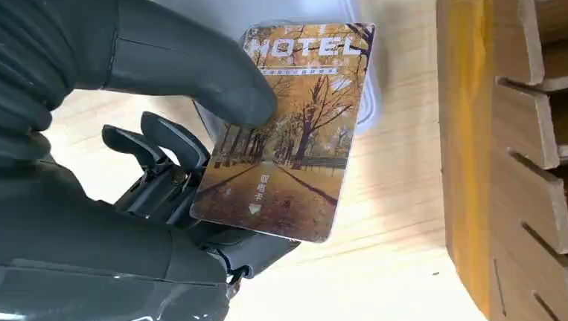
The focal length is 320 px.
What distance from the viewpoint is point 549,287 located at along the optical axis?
108 mm

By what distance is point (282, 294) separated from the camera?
25.1cm

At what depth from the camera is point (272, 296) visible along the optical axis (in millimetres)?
252

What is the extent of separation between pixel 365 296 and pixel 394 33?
189 mm

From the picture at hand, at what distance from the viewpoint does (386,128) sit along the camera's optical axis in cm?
19.8

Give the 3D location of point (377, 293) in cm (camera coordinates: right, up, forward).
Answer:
(7.1, -10.2, 24.7)

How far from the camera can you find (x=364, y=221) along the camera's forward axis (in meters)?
0.223

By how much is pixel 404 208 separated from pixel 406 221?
0.42 inches

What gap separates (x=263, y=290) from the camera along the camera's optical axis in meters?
0.250

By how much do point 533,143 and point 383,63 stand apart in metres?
0.097

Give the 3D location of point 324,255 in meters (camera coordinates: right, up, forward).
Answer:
(0.030, -0.069, 0.235)

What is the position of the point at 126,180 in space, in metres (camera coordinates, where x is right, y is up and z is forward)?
(-0.112, -0.014, 0.223)

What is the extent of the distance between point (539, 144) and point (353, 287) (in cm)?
18.0

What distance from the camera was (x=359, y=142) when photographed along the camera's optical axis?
7.95 inches

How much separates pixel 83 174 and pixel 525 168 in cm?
25.0

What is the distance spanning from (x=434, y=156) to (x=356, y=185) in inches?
2.00

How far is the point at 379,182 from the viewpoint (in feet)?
0.692

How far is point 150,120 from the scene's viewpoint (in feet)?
0.473
